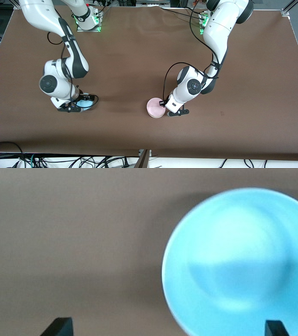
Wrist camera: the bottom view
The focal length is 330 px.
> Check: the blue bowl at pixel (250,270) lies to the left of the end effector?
Nope
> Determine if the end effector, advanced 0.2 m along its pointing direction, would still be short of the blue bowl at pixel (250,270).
Nope
